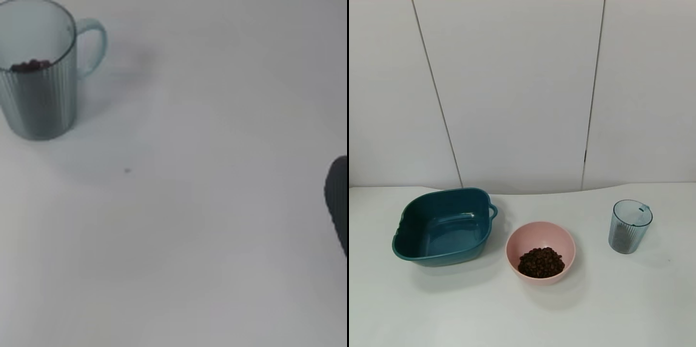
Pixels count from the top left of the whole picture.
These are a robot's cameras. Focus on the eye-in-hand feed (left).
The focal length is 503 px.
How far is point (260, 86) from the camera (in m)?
0.508
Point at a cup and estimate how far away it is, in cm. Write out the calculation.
Location: (30, 90)
Opposite edges: (6, 119), (57, 3)
Span in the image = √((57 − 6)² + (119 − 3)²) = 127 px
Physical span ≈ 10.9 cm
Depth = focal length × physical span / span in the image = 503 × 10.9 / 127 = 43.2 cm
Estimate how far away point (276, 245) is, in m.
0.427
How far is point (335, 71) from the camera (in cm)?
51.9
